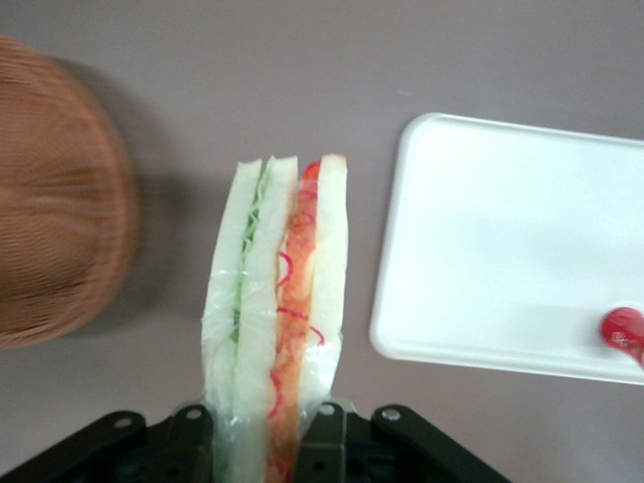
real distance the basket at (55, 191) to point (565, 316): 55.6 cm
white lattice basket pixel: no white lattice basket visible
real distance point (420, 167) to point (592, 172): 17.8 cm
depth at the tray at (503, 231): 41.2 cm
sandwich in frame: yes
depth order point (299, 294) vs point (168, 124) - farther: point (168, 124)
